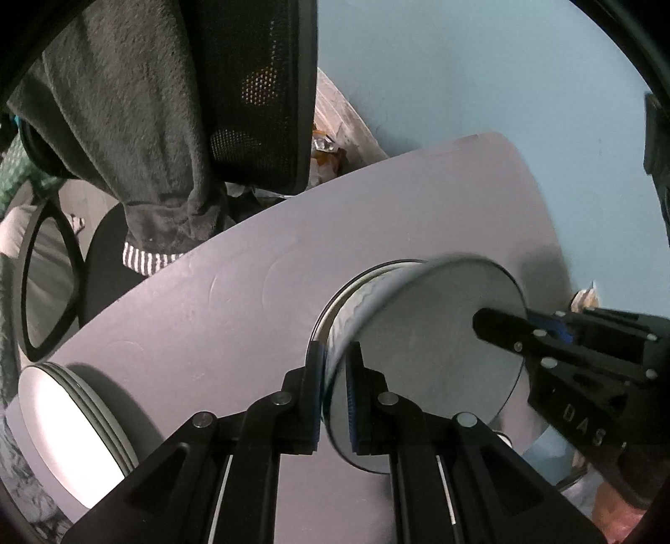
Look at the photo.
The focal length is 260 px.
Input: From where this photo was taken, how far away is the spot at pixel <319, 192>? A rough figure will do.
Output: 186 mm
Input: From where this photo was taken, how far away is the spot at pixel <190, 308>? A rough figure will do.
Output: 168 mm
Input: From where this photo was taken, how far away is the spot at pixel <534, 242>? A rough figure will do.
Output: 220 mm
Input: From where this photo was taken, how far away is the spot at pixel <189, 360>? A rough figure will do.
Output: 165 mm
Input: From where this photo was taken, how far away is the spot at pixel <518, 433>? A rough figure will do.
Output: 209 mm
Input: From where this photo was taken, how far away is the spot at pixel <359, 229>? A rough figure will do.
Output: 189 mm
